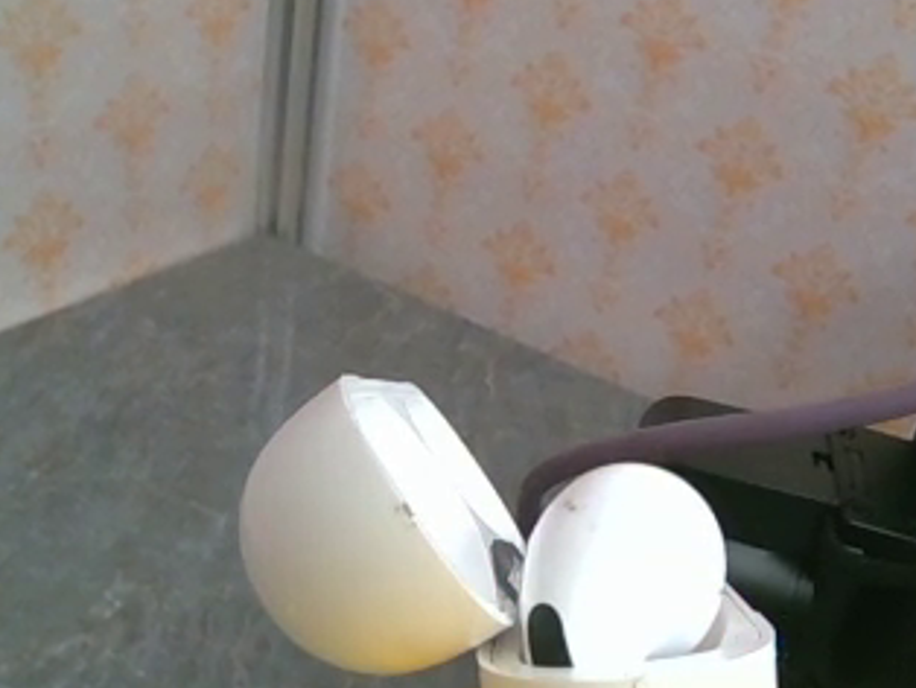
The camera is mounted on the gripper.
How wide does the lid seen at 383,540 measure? 18 millimetres
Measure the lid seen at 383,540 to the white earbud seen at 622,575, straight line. 17 millimetres
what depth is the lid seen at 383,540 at 73 millimetres
